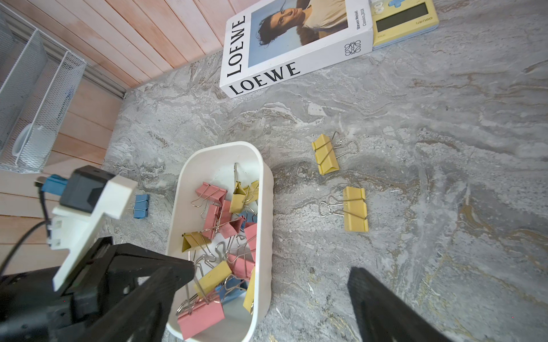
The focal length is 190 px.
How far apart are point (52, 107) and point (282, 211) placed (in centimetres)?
64.9

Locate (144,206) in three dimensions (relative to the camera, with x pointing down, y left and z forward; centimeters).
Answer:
(8.1, 27.1, 44.0)

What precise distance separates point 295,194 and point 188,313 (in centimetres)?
20.2

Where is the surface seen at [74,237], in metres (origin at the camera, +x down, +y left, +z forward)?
(0.054, 0.159, 0.161)

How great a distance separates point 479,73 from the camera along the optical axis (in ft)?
0.75

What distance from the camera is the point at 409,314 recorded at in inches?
2.64

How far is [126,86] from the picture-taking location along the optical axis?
733mm

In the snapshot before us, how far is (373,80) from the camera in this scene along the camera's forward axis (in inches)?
11.30

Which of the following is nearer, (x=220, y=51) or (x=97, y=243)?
(x=97, y=243)

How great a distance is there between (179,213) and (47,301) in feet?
0.56

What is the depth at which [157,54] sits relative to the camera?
1.930 ft

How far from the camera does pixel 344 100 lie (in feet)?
0.98

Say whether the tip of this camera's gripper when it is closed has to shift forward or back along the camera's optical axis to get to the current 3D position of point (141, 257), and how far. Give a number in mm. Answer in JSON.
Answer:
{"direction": "forward", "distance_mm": 98}

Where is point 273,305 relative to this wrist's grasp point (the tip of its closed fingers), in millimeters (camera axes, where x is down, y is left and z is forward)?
(125, -14, 168)

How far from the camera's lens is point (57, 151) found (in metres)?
0.59

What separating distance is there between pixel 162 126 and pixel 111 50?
1.046 ft

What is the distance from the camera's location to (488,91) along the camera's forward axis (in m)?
0.22

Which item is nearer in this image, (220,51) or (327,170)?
(327,170)

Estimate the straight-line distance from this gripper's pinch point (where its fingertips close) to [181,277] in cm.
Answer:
15.6

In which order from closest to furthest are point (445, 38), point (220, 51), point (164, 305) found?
point (164, 305)
point (445, 38)
point (220, 51)

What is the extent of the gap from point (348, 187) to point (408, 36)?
22.7cm

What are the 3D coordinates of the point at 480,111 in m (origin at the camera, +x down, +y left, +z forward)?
(-0.061, -0.251, 0.220)

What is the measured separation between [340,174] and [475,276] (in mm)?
157

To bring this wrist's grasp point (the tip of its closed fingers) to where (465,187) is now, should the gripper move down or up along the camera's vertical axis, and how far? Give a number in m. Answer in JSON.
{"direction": "up", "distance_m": 0.032}

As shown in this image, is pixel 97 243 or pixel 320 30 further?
pixel 320 30

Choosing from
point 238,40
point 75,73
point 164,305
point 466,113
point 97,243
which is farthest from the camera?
point 75,73

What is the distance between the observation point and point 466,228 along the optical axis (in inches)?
7.82
